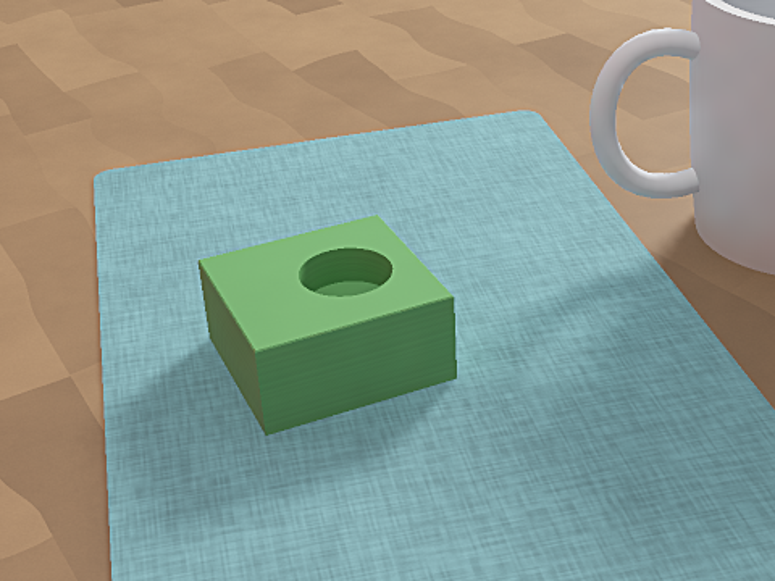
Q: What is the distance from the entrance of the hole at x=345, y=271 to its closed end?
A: 14 mm
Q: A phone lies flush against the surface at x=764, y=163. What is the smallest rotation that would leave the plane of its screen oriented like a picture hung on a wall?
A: 4°
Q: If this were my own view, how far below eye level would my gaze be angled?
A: 32°
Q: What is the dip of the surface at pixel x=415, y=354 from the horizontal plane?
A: 90°
